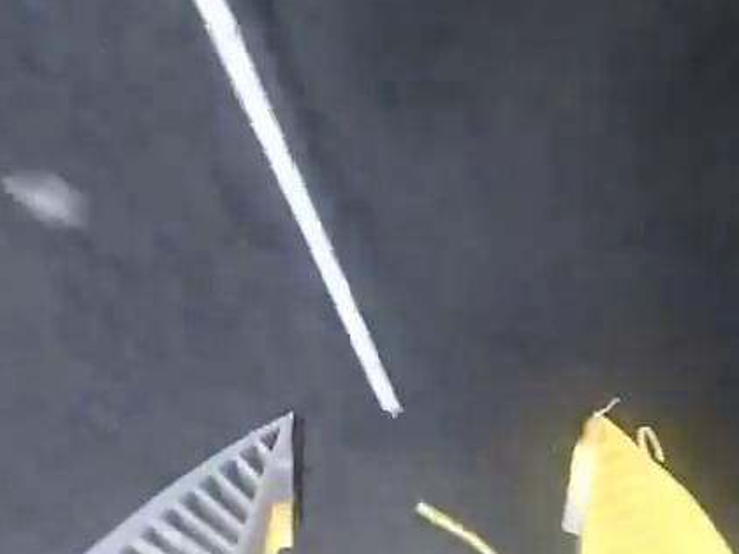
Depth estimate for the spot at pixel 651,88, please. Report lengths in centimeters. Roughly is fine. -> 17
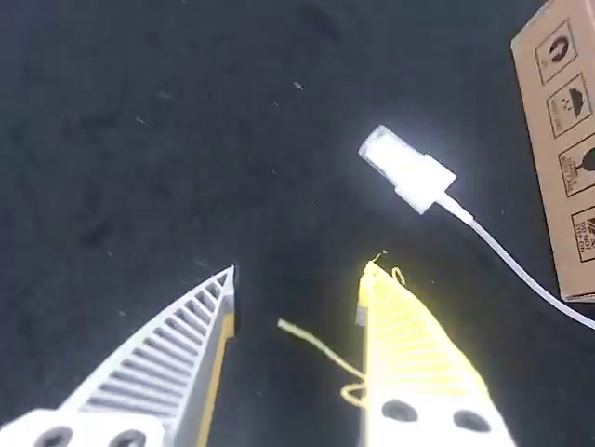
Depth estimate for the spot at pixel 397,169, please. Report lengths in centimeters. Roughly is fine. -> 20
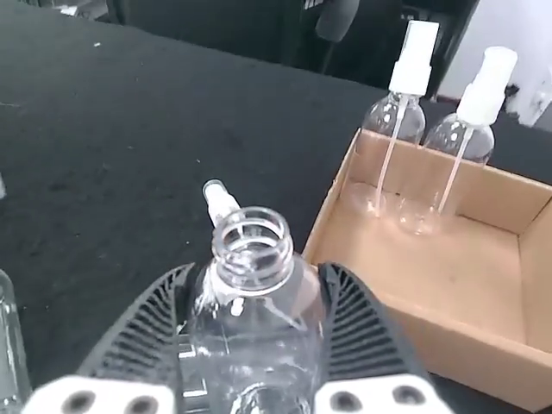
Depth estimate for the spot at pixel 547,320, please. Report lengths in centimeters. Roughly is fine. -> 25
